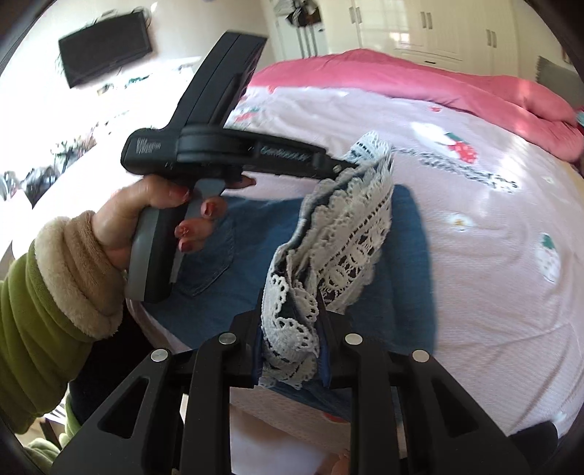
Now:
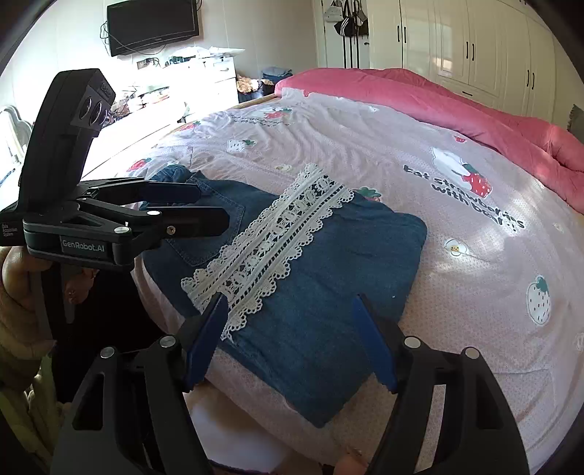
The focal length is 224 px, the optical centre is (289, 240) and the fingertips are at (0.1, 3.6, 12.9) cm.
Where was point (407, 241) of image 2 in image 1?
[409, 223]
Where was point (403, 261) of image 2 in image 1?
[411, 245]
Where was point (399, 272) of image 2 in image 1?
[411, 256]
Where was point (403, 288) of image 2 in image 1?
[419, 273]
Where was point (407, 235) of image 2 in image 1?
[407, 217]
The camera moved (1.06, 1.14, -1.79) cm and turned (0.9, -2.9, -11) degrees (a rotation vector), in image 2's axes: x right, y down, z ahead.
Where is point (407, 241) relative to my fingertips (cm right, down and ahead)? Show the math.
Same point in image 1: (409, 223)
Lens distortion: too large to triangulate
Estimated depth ≈ 19.8 cm
Right of the camera ≈ 11.6 cm
Down from the camera ≈ 0.1 cm
From the fingertips = (right, down, depth) - fingertips = (11.6, 0.1, 19.8) - (0.1, 3.6, 12.9) = (11.5, -3.5, 6.9) cm
Between the fingers? no
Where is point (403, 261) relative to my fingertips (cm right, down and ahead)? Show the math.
Same point in image 1: (411, 245)
Lens distortion: too large to triangulate
Estimated depth ≈ 18.5 cm
Right of the camera ≈ 10.3 cm
Down from the camera ≈ 1.9 cm
From the fingertips = (right, down, depth) - fingertips = (10.3, 1.9, 18.5) - (0.1, 3.6, 12.9) = (10.2, -1.7, 5.6) cm
Between the fingers? no
